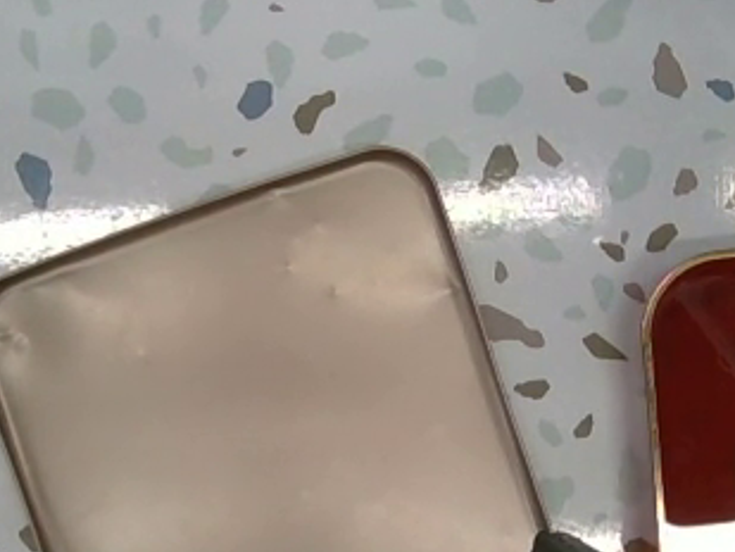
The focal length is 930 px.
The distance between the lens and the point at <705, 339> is 36 cm.
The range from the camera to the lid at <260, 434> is 35 cm.
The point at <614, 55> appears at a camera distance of 37 cm.
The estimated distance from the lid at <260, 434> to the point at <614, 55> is 20 cm.
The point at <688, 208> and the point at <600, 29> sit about 8 cm from each other.
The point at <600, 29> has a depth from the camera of 37 cm.
